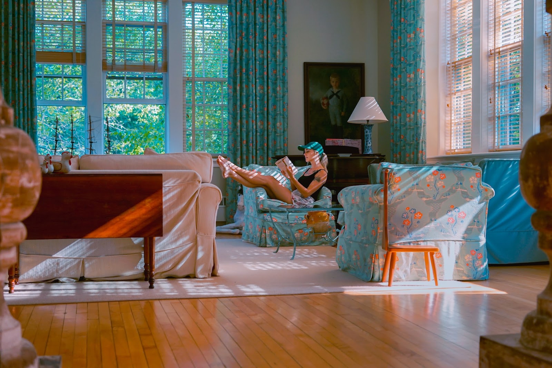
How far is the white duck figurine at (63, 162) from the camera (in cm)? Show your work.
Opposite edges: (65, 151), (65, 173)
Real size ≈ 13.5 cm
Size in the image = 173 - 151 = 22 px
Focal length ≈ 540 px
Depth = focal length × real size / size in the image = 540 × 13.5 / 22 = 331.4 cm
